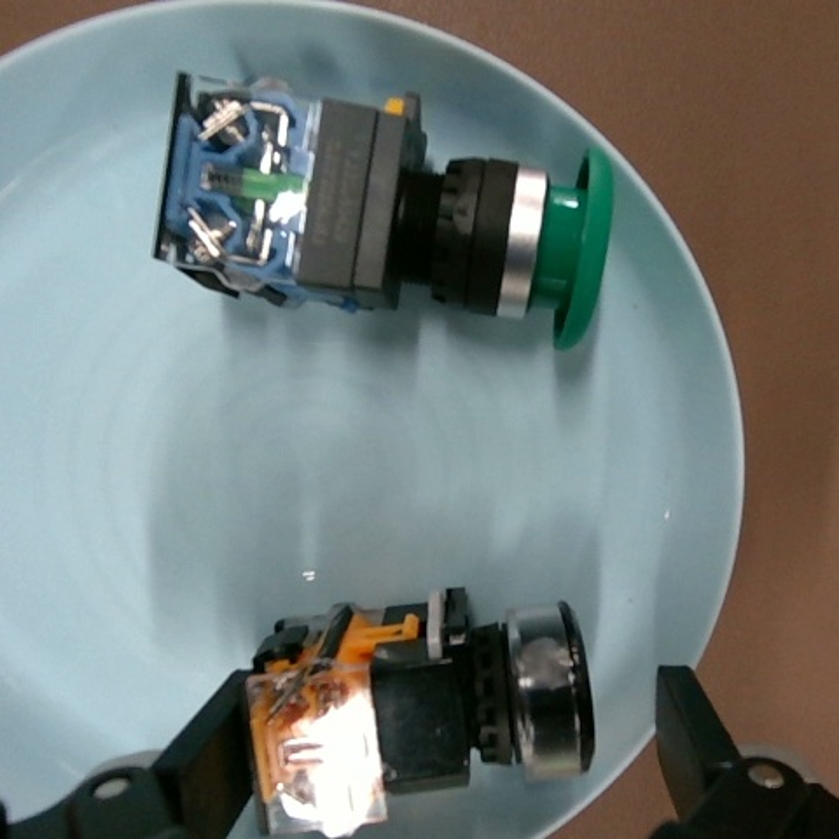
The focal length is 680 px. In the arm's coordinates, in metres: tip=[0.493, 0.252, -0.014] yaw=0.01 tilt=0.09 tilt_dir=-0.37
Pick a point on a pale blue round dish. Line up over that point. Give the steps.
Pale blue round dish: at (67, 507)
Where the gripper would land: (464, 682)
Error right in the image ≈ -0.085 m
Error up in the image ≈ 0.049 m
Image right, in the arm's axes = (cos(yaw), sin(yaw)) = (cos(0.01), sin(0.01)) = (1.000, 0.010)
Image up, in the arm's axes = (-sin(yaw), cos(yaw)) = (-0.010, 1.000)
Move = error right × image right + error up × image up = -0.085 × (1.000, 0.010) + 0.049 × (-0.010, 1.000) = (-0.085, 0.048) m
Goal = tip + move = (0.493, 0.252) + (-0.085, 0.048) = (0.408, 0.300) m
Length of the move = √((-0.085)² + 0.048²) = 0.098 m
Lined up to begin with (within 0.02 m)? 0.098 ≥ 0.02, so no
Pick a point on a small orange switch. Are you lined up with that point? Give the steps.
Small orange switch: at (416, 707)
Where the gripper would land: (464, 682)
Error right in the image ≈ -0.010 m
Error up in the image ≈ 0.013 m (measured parallel to the ground, though from here the point appears below the landing spot)
Image right, in the arm's axes = (cos(yaw), sin(yaw)) = (cos(0.01), sin(0.01)) = (1.000, 0.010)
Image up, in the arm's axes = (-sin(yaw), cos(yaw)) = (-0.010, 1.000)
Move = error right × image right + error up × image up = -0.010 × (1.000, 0.010) + 0.013 × (-0.010, 1.000) = (-0.010, 0.013) m
Goal = tip + move = (0.493, 0.252) + (-0.010, 0.013) = (0.483, 0.265) m
Length of the move = √((-0.010)² + 0.013²) = 0.016 m
Lined up (within 0.02 m)? 0.016 < 0.02, so yes
